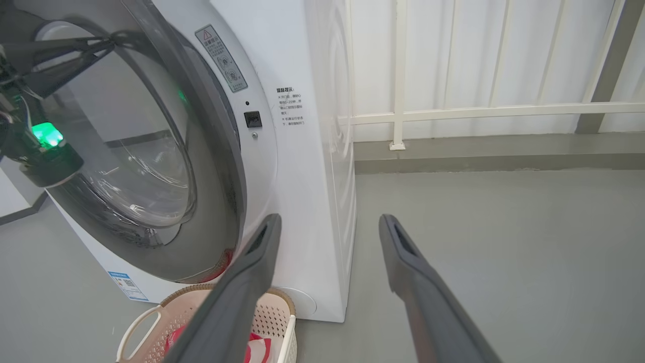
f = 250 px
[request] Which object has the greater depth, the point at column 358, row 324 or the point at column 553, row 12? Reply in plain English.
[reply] Farther: the point at column 553, row 12
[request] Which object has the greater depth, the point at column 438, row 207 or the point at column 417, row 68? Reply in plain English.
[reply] Farther: the point at column 417, row 68
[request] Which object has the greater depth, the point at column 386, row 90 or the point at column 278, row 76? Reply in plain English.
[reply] Farther: the point at column 386, row 90
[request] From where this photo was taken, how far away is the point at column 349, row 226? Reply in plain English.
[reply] It's roughly 665 millimeters from the lens.
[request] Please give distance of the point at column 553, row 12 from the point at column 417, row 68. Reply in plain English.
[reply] My estimate is 552 millimeters.
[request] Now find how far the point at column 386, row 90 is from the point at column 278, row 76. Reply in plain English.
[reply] Looks like 1068 millimeters.
